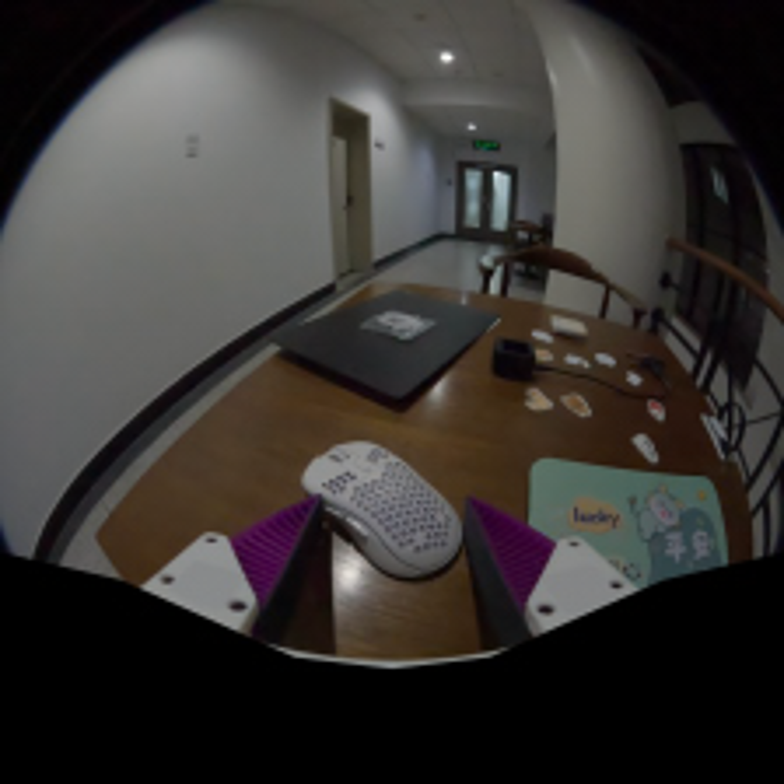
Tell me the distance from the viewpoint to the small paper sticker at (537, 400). The depth is 314 mm.
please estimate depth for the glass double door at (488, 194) The camera is 5304 mm from the glass double door at (488, 194).
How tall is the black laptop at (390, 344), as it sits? It stands 19 mm high.
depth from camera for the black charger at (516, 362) Looks like 341 mm.
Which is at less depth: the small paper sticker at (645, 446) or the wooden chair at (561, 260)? Going with the small paper sticker.
